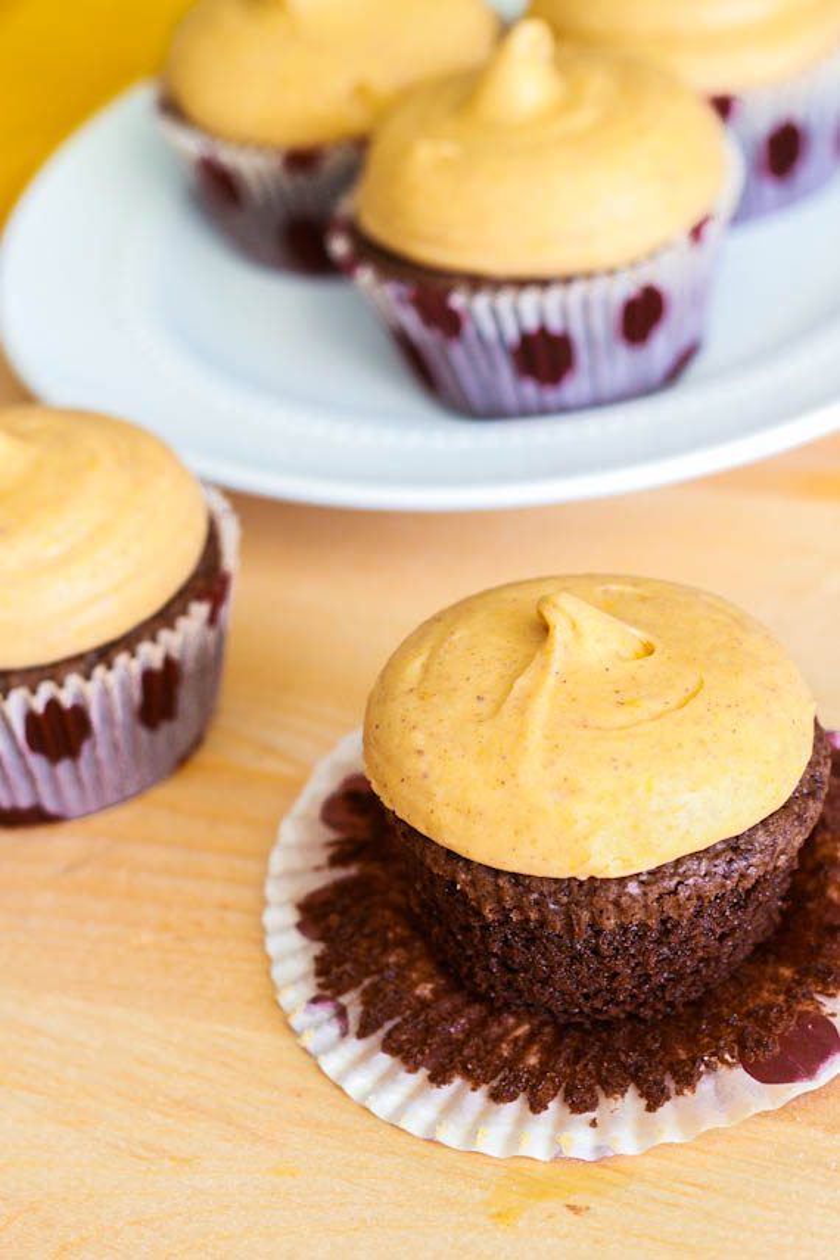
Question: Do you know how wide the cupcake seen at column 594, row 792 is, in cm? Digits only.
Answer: 6.6

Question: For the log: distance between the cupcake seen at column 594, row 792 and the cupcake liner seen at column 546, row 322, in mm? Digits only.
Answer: 151

